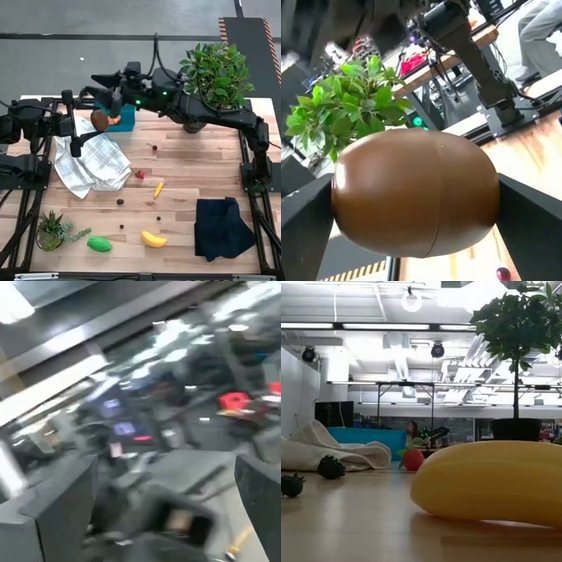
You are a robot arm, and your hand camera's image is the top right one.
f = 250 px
Are my fingertips within 3 inches of the kiwi at (412, 191)? Answer yes or no.
Yes
